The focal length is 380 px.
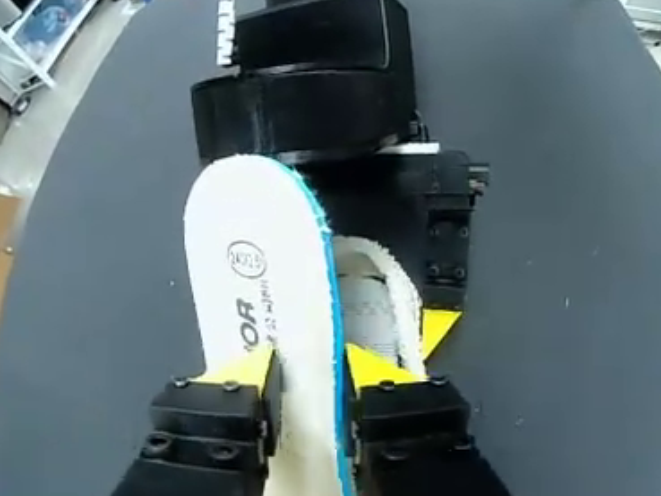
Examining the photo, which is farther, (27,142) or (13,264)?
(27,142)

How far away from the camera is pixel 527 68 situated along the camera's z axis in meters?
0.249

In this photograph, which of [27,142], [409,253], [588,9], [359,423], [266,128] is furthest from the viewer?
[27,142]

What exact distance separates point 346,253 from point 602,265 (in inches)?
6.32

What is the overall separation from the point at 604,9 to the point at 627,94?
0.401 feet

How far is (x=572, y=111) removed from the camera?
0.746ft

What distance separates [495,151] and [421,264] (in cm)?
9.4

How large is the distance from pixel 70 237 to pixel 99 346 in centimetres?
12.9

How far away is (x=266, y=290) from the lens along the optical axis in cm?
10.6

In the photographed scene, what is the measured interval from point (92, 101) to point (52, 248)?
0.213m

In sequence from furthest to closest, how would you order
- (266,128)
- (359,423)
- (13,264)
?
(13,264), (266,128), (359,423)

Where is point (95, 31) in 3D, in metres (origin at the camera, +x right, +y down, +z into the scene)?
(-1.809, -1.636, 2.150)

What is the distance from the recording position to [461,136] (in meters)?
0.245

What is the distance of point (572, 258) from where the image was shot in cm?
19.8

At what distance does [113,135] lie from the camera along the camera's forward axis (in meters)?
0.353

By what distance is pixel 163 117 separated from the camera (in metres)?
0.337

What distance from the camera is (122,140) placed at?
0.345m

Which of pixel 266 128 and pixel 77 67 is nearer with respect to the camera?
pixel 266 128

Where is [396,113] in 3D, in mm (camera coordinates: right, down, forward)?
(24, -48, 129)

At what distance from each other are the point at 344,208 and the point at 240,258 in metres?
0.147

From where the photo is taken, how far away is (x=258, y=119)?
99 mm

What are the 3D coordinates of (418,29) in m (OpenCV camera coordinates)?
(0.081, -0.193, 0.291)

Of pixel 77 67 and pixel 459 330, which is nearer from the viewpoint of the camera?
pixel 459 330
